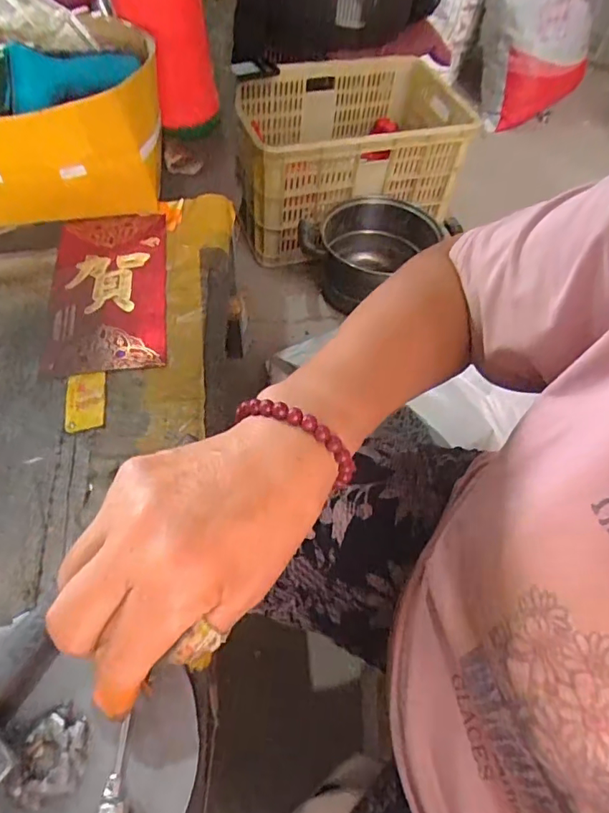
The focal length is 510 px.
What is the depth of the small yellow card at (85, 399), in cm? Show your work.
Edge pixels: (85, 373), (85, 432)
Real size ~ 3.9 cm
Apparent size = 432 - 373 = 59 px
Distance from the camera = focal length * real size / apparent size = 510 * 3.9 / 59 = 33.7 cm
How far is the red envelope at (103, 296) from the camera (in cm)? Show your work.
Edge pixels: (103, 219), (103, 371)
Real size ~ 11.8 cm
Apparent size = 371 - 219 = 152 px
Distance from the camera = focal length * real size / apparent size = 510 * 11.8 / 152 = 39.6 cm
